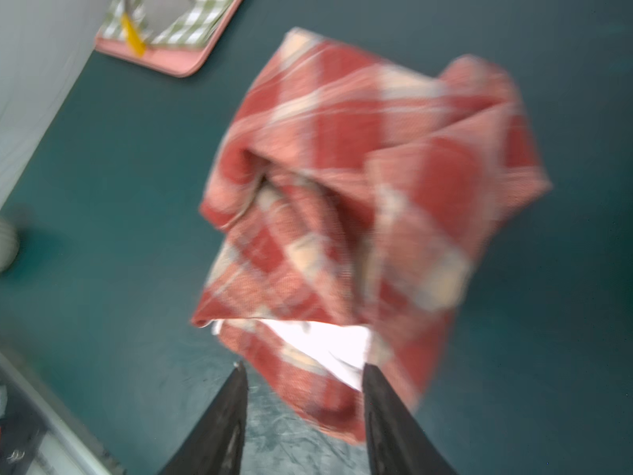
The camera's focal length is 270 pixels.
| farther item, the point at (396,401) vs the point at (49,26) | the point at (49,26) |
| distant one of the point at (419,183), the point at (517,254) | the point at (517,254) |
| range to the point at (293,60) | 23.0 centimeters |
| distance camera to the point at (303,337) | 24.1 centimeters |
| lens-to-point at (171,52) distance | 44.9 centimeters |
